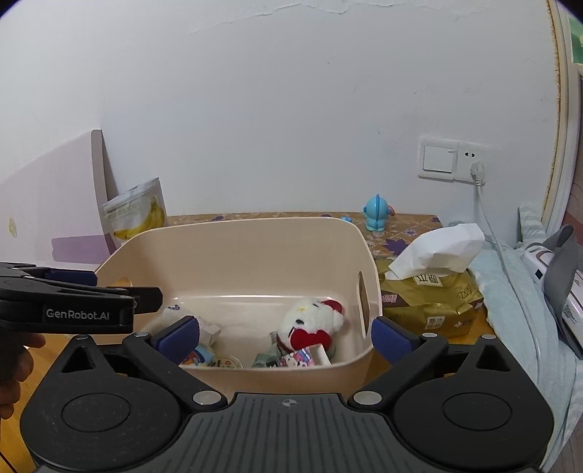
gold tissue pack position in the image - column 434, row 291
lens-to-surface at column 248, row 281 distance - 35.0 centimeters
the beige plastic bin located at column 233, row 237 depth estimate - 32.5 centimeters
